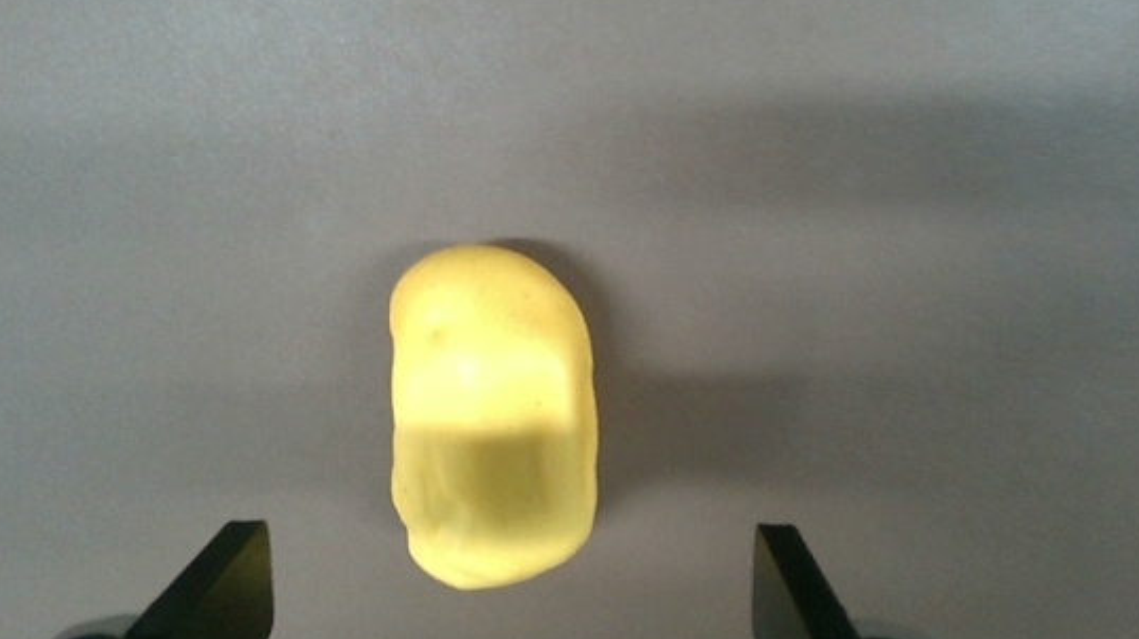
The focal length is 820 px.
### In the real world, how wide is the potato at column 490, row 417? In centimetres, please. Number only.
5.2

